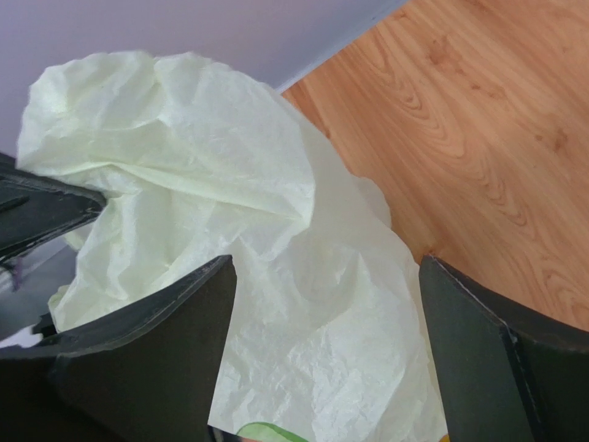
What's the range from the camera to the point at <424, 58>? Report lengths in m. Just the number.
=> 0.491
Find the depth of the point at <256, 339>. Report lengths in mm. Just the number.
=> 212
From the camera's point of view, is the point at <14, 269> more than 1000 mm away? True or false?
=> false
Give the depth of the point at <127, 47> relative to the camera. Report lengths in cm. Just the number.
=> 51.4
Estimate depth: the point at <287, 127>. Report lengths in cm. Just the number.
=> 18.9
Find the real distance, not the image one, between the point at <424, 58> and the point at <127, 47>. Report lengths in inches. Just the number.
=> 14.8
